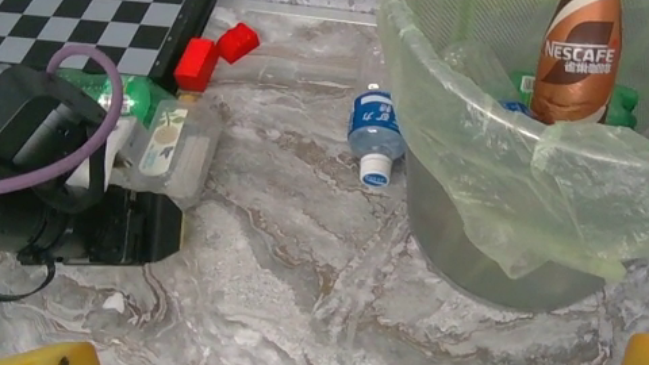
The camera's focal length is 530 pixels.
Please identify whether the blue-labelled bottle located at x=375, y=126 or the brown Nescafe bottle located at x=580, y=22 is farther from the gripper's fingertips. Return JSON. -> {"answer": "blue-labelled bottle"}
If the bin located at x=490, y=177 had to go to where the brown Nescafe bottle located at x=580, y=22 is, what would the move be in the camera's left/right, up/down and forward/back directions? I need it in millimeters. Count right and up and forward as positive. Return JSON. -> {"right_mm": 97, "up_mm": 110, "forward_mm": 121}
